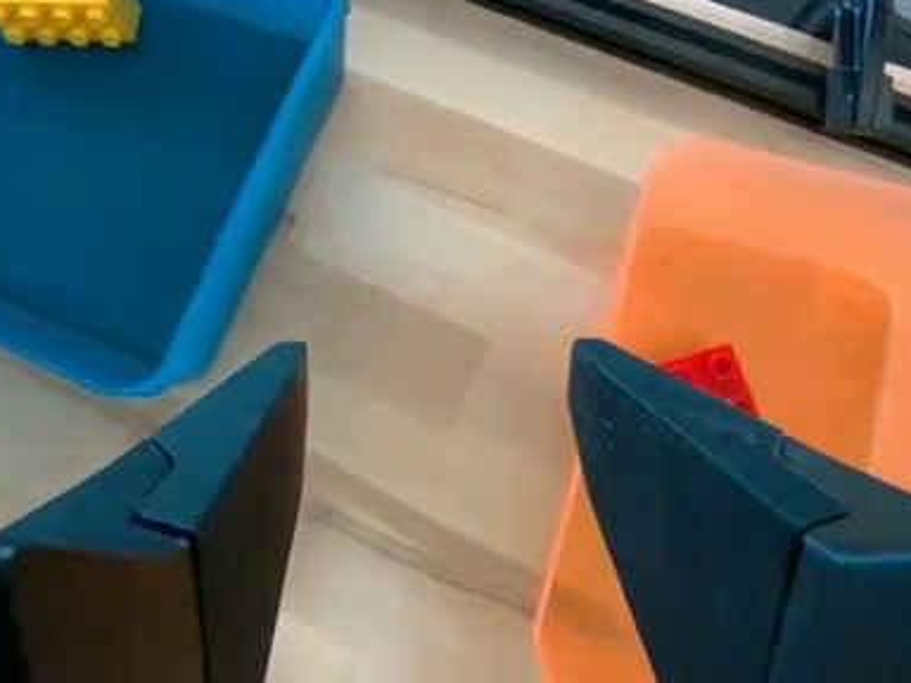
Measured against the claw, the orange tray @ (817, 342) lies right.
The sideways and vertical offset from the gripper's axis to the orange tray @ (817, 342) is 6.4 in right and 3.4 in down.
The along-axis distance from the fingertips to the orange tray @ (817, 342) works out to 7.1 in.
